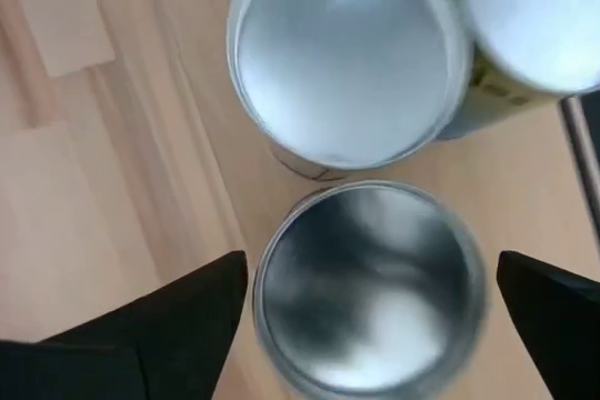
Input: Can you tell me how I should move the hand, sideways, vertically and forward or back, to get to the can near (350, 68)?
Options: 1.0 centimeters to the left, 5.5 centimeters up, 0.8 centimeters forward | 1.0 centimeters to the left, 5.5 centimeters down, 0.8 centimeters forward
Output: 1.0 centimeters to the left, 5.5 centimeters up, 0.8 centimeters forward
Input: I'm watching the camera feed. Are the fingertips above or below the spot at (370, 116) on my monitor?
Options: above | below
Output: below
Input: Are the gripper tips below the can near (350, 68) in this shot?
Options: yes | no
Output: yes
